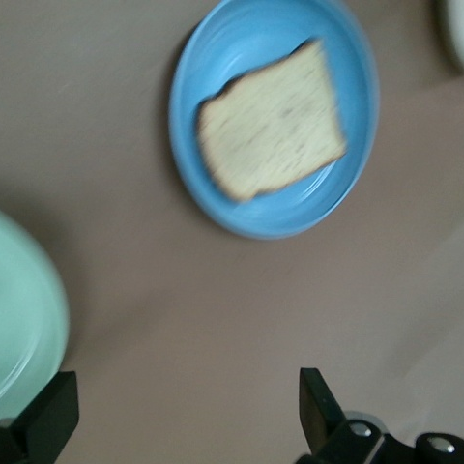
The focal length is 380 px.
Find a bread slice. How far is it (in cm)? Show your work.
Position in the image: (268, 130)
Edge pixels: (248, 73), (302, 177)
Span in pixels = √((302 - 248)² + (177 - 73)²) = 117 px
True span ≈ 9.8 cm
Depth = focal length · true span / span in pixels = 380 · 9.8 / 117 = 31.8 cm
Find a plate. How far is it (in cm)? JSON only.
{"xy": [243, 36], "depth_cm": 29.6}
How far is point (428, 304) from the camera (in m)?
0.500
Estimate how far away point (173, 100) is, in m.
0.280
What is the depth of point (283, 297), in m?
0.386
